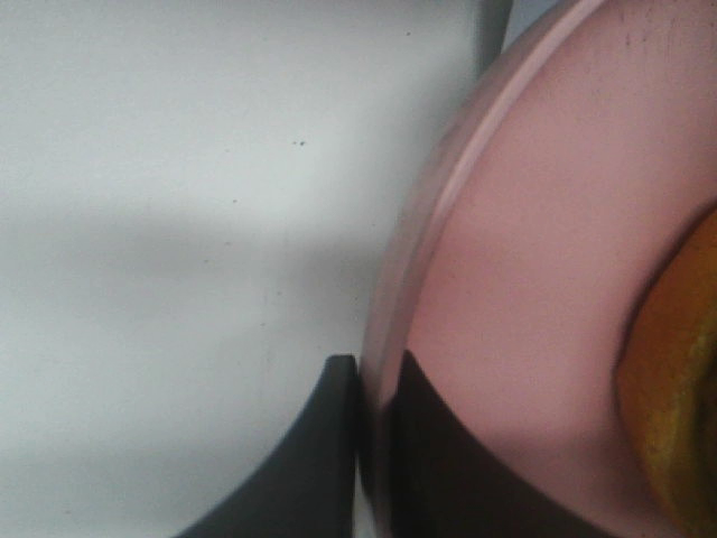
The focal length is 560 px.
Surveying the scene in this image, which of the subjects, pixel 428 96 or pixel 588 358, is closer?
pixel 588 358

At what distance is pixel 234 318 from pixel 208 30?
0.272ft

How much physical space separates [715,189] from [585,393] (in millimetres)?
66

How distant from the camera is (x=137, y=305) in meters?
0.16

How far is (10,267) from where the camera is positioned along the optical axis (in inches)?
5.61

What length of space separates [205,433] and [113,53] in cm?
11.3

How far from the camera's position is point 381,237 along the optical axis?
19.0 centimetres

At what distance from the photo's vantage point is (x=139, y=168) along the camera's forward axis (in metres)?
0.15

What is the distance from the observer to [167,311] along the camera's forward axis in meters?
0.16

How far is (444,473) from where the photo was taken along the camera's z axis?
0.245ft

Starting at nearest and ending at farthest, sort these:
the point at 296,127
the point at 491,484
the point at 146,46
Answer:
the point at 491,484, the point at 146,46, the point at 296,127

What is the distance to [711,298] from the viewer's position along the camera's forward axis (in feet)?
0.46

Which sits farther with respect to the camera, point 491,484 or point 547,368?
point 547,368

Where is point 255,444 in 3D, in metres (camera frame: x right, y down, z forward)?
(-0.034, 0.064, 0.185)

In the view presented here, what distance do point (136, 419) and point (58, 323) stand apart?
3.7 centimetres

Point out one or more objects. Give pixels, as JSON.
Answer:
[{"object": "burger", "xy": [671, 370]}]

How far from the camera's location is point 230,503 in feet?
0.21

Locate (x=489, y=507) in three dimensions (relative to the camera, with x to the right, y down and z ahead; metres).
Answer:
(0.015, 0.031, 0.067)
